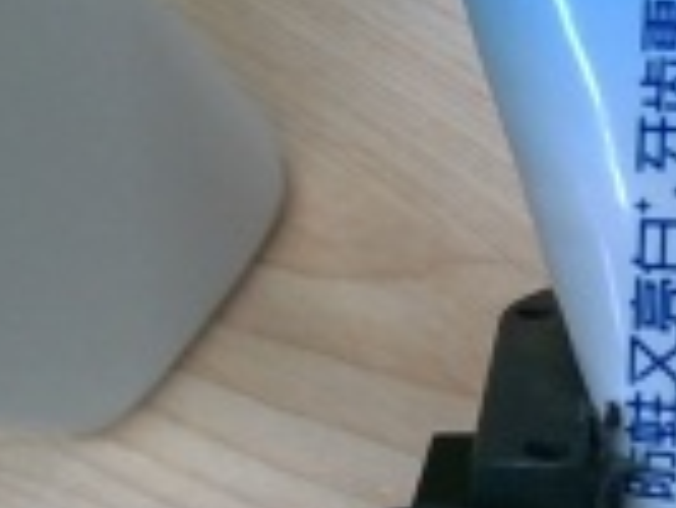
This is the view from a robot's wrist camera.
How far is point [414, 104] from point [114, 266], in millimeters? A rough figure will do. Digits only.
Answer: 62
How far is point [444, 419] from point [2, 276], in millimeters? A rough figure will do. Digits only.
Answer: 70
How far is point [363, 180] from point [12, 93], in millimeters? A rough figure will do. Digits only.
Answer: 74
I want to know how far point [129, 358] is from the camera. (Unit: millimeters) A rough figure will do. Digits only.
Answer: 191
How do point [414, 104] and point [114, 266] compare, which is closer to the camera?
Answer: point [114, 266]
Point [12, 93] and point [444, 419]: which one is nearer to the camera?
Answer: point [12, 93]
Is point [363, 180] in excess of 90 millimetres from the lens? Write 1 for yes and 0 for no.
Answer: 1
